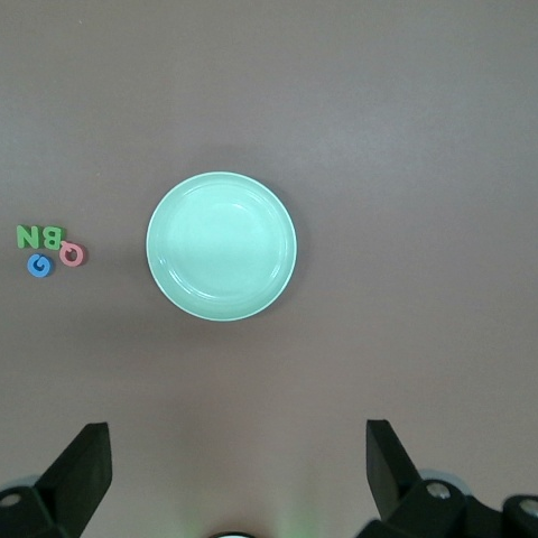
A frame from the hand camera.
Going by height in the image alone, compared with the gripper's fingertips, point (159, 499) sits lower.
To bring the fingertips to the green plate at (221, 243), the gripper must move 1.9 inches to the left, 1.8 inches up and 17.2 inches forward.
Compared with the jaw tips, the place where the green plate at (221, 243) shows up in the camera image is higher.
